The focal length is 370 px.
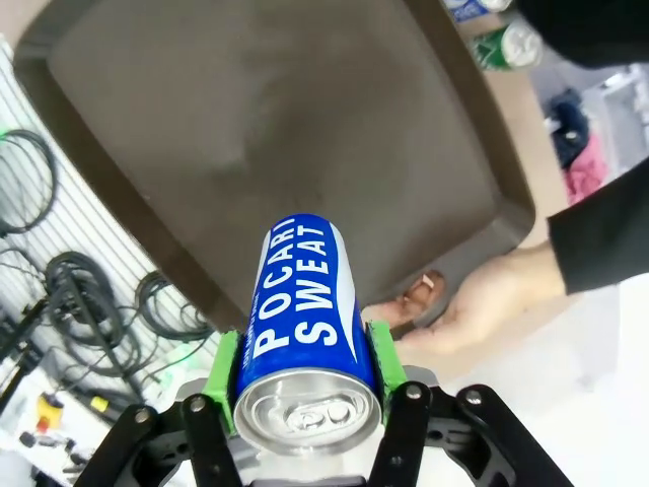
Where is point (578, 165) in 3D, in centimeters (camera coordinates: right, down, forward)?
(104.8, -36.1, 125.5)

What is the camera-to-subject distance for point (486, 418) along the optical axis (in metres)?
0.090

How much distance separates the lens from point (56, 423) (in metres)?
0.721

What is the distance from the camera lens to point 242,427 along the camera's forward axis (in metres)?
0.108

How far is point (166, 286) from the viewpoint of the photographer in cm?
69.4

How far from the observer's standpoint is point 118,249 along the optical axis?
2.141ft

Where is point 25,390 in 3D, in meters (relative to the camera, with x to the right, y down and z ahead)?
(-0.824, 0.376, 0.714)

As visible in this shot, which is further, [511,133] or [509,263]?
[511,133]

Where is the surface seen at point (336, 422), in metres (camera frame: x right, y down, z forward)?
(0.003, 0.057, 0.115)

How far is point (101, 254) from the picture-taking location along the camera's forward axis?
65.5 centimetres

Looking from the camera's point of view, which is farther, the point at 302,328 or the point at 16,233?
the point at 16,233

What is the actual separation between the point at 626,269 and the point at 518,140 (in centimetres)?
29.5

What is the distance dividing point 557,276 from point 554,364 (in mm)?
1512

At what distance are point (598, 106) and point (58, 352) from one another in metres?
2.159

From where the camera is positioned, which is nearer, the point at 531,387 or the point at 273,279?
the point at 273,279

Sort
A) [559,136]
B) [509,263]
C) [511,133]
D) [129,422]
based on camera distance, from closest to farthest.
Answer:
[129,422], [509,263], [511,133], [559,136]

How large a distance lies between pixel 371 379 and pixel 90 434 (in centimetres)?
106.1

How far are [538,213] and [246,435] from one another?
1.870ft

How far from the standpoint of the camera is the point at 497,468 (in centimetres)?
7.8

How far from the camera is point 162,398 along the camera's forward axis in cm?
72.6

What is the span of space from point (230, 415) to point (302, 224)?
0.354 feet

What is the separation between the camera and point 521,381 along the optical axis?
57.58 inches

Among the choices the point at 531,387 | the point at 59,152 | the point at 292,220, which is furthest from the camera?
the point at 531,387
